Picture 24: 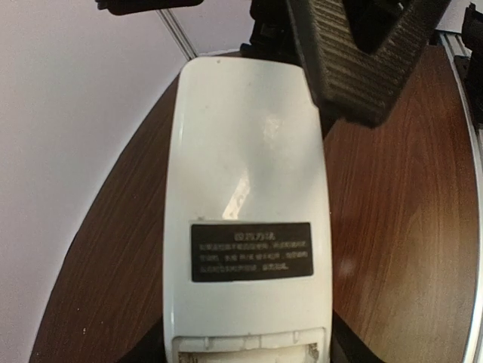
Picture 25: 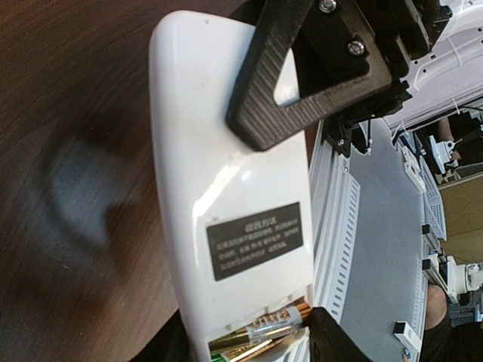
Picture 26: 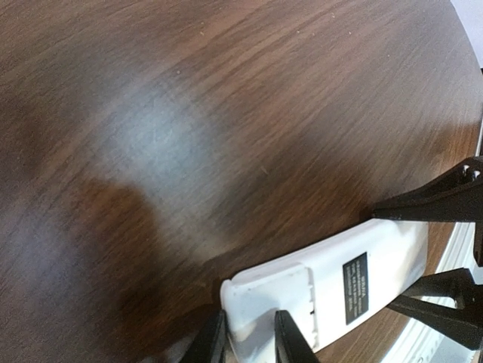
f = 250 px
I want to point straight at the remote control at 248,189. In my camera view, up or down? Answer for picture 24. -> up
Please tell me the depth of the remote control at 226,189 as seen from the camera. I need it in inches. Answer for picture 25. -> 3
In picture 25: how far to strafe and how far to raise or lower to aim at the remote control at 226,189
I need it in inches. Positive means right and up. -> (0, 2)
